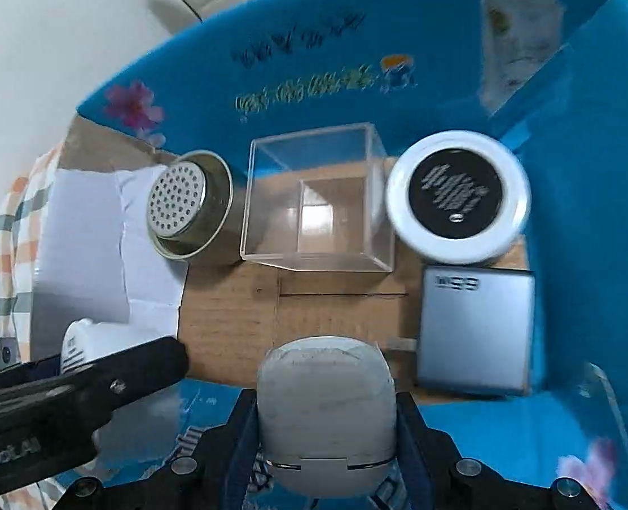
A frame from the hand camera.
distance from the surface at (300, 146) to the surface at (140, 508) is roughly 17.5 centimeters
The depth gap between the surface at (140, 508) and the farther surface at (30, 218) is 33.3 centimeters.
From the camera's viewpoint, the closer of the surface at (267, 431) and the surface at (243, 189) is the surface at (267, 431).
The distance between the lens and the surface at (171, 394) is 12.7 centimeters.
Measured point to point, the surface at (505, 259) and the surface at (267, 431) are 14.5 centimeters apart.
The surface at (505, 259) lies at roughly 16.3 centimeters from the camera.
